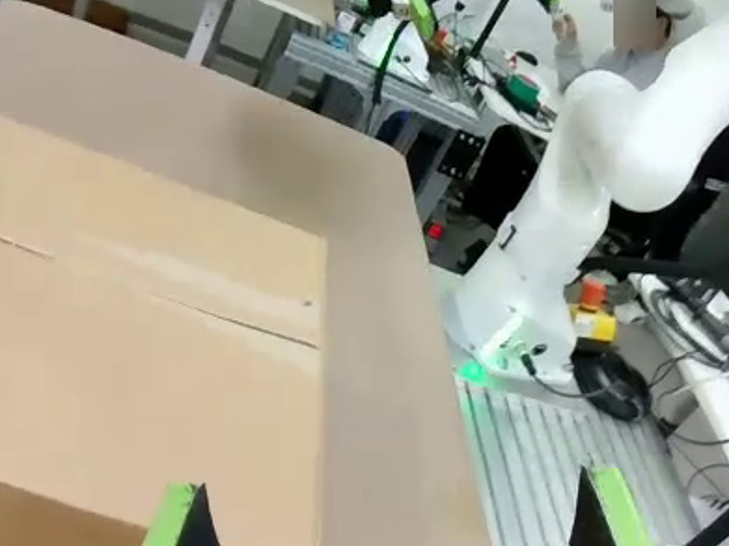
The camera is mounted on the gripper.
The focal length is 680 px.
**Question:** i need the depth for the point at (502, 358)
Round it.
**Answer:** It's roughly 34 in from the lens.

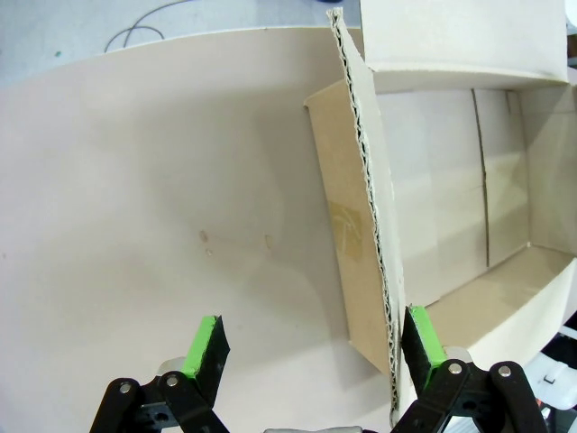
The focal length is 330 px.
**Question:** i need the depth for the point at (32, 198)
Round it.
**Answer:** It's roughly 9 in from the lens.

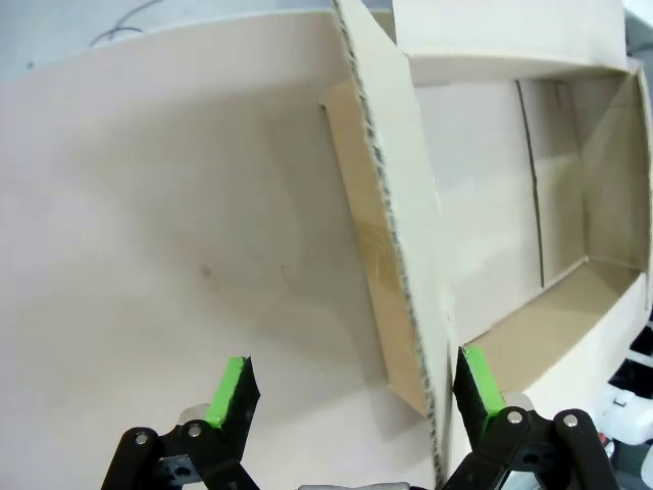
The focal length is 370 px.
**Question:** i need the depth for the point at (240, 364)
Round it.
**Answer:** It's roughly 5 in from the lens.

